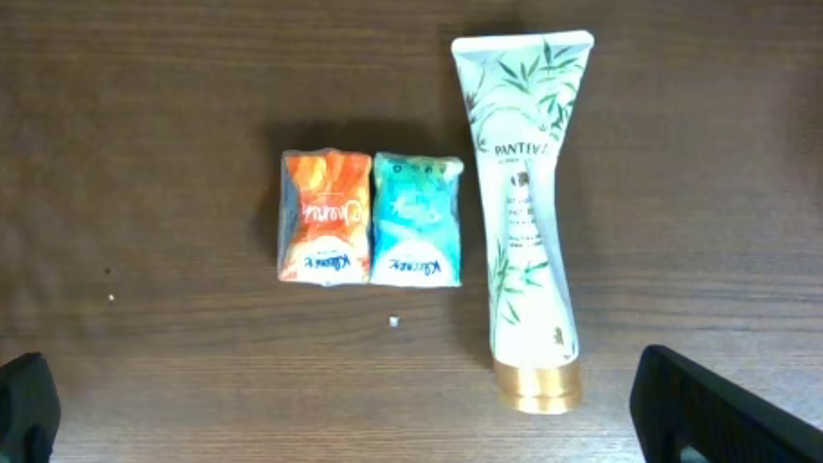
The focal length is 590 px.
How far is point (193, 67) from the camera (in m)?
0.35
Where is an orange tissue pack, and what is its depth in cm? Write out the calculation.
Position in the image: (325, 195)
Edge pixels: (323, 283), (325, 150)
Size in the image = sqrt((325 - 323)**2 + (283 - 150)**2) = 133 px
Physical size ~ 7.5 cm
Distance = focal length * physical size / size in the image = 590 * 7.5 / 133 = 33.3 cm
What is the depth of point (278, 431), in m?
0.36
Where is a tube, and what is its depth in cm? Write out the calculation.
Position in the image: (521, 69)
Edge pixels: (522, 36), (546, 414)
Size in the image = sqrt((546 - 522)**2 + (414 - 36)**2) = 379 px
Physical size ~ 21.0 cm
Distance = focal length * physical size / size in the image = 590 * 21.0 / 379 = 32.7 cm
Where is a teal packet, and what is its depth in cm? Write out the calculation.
Position in the image: (416, 181)
Edge pixels: (415, 285), (418, 157)
Size in the image = sqrt((418 - 415)**2 + (285 - 157)**2) = 128 px
Physical size ~ 7.2 cm
Distance = focal length * physical size / size in the image = 590 * 7.2 / 128 = 33.2 cm
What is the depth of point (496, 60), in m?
0.33
